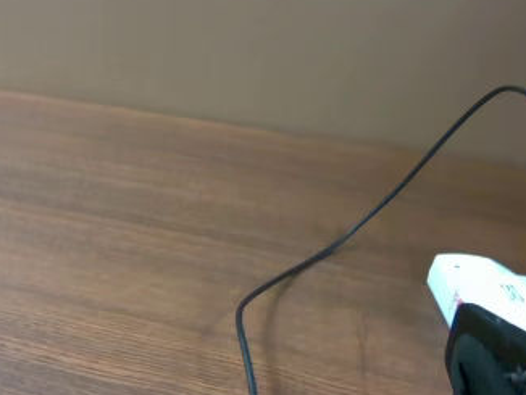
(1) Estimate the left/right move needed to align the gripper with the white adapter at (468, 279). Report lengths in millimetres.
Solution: right 178 millimetres
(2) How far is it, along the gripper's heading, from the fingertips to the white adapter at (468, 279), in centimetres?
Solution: 20.3 centimetres
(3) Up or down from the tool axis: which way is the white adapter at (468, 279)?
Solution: down
